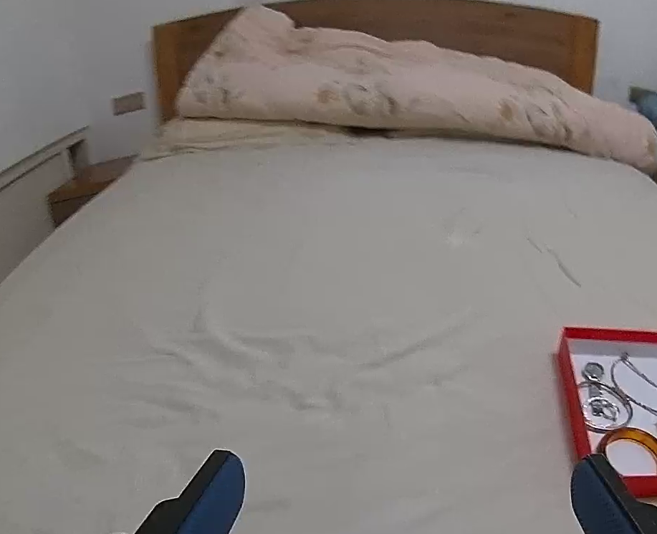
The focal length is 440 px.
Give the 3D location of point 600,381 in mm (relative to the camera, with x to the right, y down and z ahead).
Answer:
(294, 120, 403)

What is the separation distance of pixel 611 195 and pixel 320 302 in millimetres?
822

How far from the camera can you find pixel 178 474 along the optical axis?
14.46 inches

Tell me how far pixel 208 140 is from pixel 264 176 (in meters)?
0.443

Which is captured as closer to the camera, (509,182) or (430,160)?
(509,182)

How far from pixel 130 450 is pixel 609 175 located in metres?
1.315

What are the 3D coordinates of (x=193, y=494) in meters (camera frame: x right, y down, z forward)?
(-0.032, 0.049, 0.087)

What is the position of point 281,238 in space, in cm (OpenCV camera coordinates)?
(-8.3, -5.1, 77.8)

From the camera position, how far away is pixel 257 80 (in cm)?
137.6

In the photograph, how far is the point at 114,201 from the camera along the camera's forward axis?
1124 millimetres

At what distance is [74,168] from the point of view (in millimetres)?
1832

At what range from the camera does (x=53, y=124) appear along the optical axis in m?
1.585

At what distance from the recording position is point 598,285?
583mm

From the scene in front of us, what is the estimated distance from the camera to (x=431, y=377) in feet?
1.476

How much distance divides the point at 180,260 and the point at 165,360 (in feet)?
0.882

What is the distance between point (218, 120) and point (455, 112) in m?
0.771

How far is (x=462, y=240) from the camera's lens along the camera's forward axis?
72.5cm

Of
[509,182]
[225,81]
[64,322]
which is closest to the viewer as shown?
[64,322]

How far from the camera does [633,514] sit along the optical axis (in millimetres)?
65

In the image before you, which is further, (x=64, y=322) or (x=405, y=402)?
(x=64, y=322)

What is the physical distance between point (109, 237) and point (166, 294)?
0.360 metres

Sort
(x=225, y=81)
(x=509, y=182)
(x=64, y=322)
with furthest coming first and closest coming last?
(x=225, y=81) > (x=509, y=182) > (x=64, y=322)

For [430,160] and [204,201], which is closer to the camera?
[204,201]
